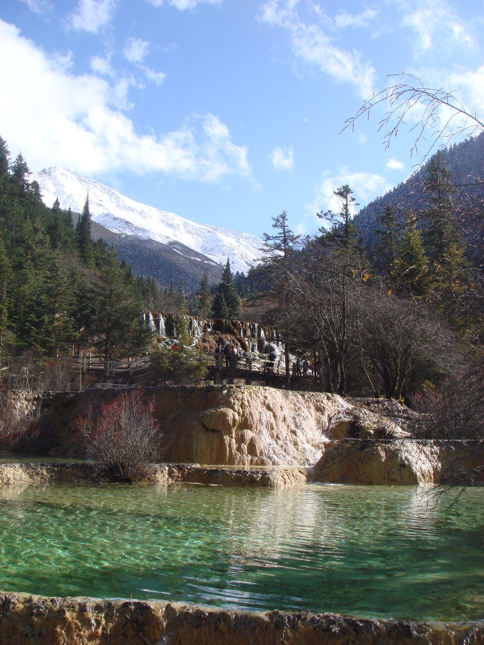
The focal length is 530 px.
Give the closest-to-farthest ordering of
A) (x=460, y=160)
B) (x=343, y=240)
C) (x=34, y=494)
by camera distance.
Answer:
(x=460, y=160)
(x=34, y=494)
(x=343, y=240)

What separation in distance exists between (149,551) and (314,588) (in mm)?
2490

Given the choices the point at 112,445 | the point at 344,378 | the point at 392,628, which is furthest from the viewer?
the point at 344,378

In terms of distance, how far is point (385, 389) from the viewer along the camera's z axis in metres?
28.0

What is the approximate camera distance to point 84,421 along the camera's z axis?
819 inches

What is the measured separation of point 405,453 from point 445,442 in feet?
4.27

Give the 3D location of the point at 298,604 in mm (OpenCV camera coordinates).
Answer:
(540, 2723, 5113)

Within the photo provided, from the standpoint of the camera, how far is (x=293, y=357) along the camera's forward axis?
156 feet

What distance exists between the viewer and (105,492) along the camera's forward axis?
40.0 feet

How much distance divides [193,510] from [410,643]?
21.2 ft

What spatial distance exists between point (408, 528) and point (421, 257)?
1185 inches

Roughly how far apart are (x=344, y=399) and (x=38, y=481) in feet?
42.5

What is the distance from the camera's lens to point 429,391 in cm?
2397

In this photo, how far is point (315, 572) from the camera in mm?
6172

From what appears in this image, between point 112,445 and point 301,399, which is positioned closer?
point 112,445

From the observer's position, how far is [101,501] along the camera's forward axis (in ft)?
35.7

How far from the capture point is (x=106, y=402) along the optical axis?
22.5m

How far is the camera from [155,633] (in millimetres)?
4461

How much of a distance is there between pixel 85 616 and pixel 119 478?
31.5ft

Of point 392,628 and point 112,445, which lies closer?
point 392,628

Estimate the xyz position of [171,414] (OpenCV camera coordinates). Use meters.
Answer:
(-2.72, 3.55, 20.50)

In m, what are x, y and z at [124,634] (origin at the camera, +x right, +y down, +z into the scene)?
(-0.99, 2.63, 4.47)

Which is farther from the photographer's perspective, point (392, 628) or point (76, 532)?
point (76, 532)
